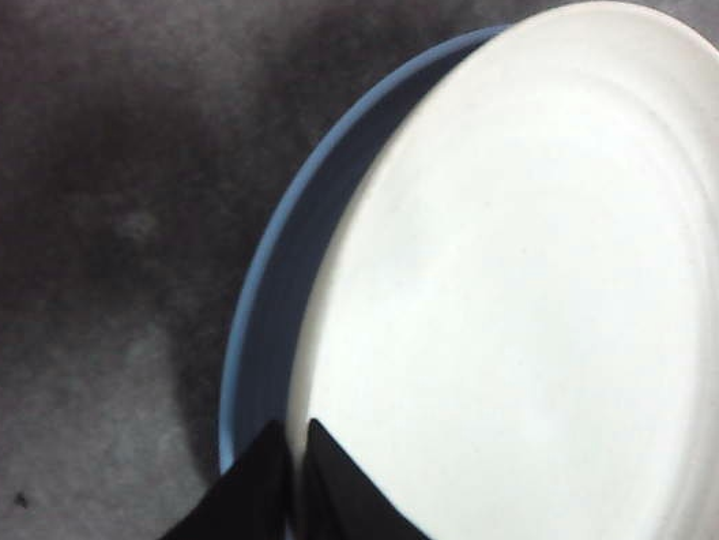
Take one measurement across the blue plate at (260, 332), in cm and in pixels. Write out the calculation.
Real size ≈ 12.1 cm
Opposite edges: (220, 420), (426, 50)
Size in pixels = √((426 - 220)² + (420 - 50)²) = 423 px
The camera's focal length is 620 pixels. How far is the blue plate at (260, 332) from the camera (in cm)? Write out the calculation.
Distance from the camera = focal length · real size / size in pixels = 620 · 12.1 / 423 = 17.7 cm
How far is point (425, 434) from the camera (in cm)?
15.0
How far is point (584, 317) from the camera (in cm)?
18.4
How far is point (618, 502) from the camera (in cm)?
20.7
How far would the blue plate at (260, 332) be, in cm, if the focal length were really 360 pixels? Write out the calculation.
Distance from the camera = focal length · real size / size in pixels = 360 · 12.1 / 423 = 10.3 cm
